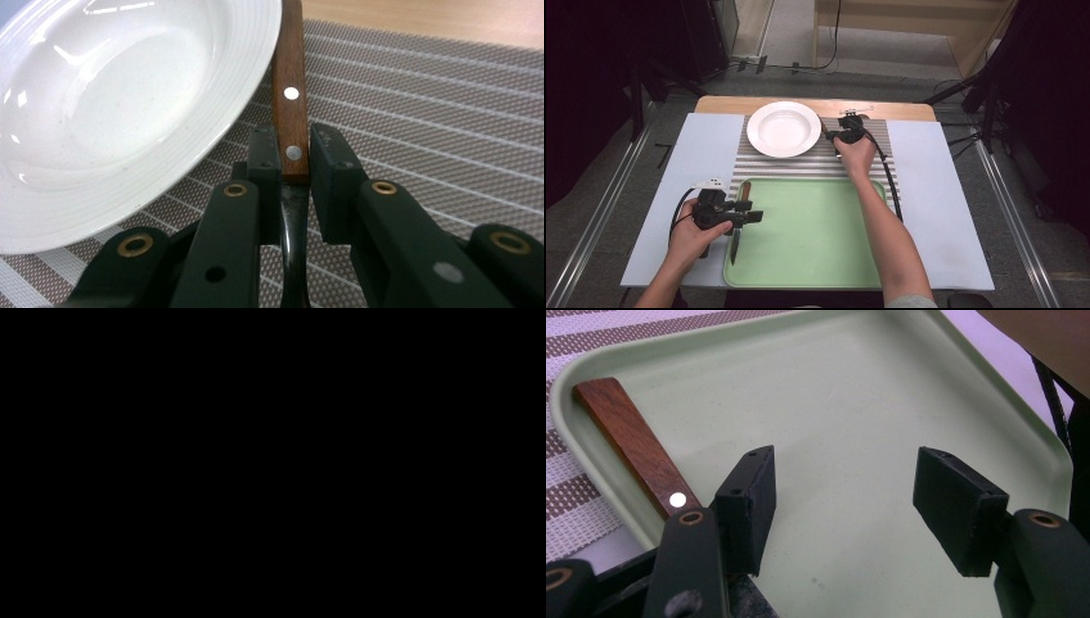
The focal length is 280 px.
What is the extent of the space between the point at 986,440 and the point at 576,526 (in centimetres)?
30.1

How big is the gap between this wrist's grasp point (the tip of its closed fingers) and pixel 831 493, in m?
0.043

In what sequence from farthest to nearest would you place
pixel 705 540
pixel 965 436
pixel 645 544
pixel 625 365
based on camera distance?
pixel 965 436 → pixel 625 365 → pixel 645 544 → pixel 705 540

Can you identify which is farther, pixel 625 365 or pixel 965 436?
pixel 965 436

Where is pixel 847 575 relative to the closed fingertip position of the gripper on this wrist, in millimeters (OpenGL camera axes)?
(4, -48, -23)

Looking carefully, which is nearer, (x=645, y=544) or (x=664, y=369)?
(x=645, y=544)

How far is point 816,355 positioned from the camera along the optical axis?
204mm

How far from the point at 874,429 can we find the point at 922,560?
90mm

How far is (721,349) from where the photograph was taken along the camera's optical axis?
0.540 ft

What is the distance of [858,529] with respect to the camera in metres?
0.150

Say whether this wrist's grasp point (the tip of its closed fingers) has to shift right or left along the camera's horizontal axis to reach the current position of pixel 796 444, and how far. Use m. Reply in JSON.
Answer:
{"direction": "left", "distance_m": 0.022}

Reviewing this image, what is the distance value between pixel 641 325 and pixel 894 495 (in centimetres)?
17.5

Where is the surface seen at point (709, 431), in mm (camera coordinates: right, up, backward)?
(-53, 16, -137)

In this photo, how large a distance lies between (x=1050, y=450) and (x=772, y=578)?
35.5 cm

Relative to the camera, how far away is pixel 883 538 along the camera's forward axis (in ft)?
0.508

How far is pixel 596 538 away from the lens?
0.100 meters

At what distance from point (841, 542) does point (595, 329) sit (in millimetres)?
164

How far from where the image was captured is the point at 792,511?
0.452ft

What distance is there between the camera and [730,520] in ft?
0.235

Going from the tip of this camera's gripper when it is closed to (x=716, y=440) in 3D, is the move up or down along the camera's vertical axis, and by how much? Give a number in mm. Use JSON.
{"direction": "up", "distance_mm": 18}

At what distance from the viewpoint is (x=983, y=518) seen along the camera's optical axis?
7.1 centimetres

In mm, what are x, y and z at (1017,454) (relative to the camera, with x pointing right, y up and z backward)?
(203, 9, -279)

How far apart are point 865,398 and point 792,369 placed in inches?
2.31

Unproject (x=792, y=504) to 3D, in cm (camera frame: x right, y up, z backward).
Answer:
(-1.2, -2.1, -14.0)

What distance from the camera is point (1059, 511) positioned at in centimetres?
25.0

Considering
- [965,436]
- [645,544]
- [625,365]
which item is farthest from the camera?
[965,436]
